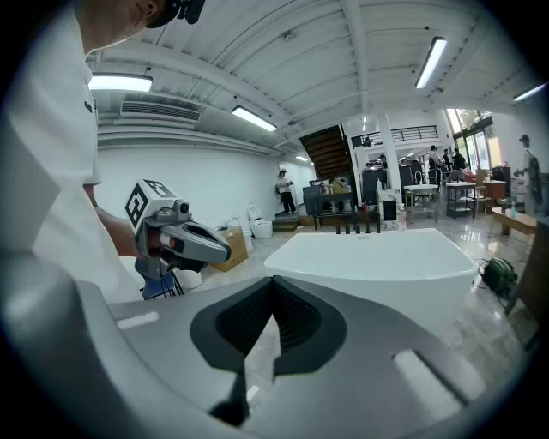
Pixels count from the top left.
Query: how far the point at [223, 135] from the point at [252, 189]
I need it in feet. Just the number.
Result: 5.8
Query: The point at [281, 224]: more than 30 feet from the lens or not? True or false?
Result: false
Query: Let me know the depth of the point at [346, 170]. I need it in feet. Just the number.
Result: 15.1
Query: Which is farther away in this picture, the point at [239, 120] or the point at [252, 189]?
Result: point at [252, 189]
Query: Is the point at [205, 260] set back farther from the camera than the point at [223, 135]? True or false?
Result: false
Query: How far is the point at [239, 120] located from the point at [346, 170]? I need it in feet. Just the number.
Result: 13.9
